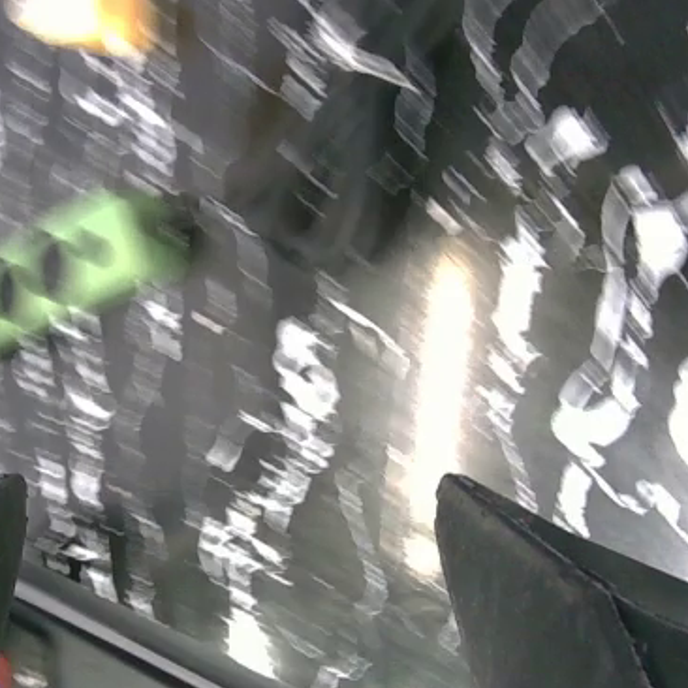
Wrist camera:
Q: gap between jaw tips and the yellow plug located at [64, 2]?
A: 12.1 inches
